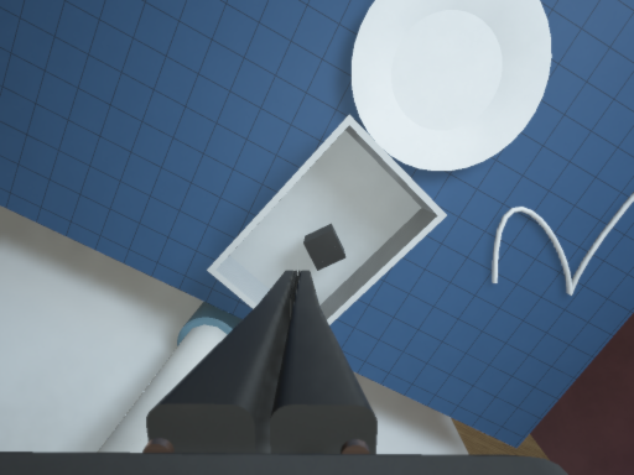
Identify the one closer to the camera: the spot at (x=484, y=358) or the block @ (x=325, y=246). block @ (x=325, y=246)
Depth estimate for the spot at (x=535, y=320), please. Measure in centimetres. 46
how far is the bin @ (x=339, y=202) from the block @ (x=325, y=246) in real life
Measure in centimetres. 7
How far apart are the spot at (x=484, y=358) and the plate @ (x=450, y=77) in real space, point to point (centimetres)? 39
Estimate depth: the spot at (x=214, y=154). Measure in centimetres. 41
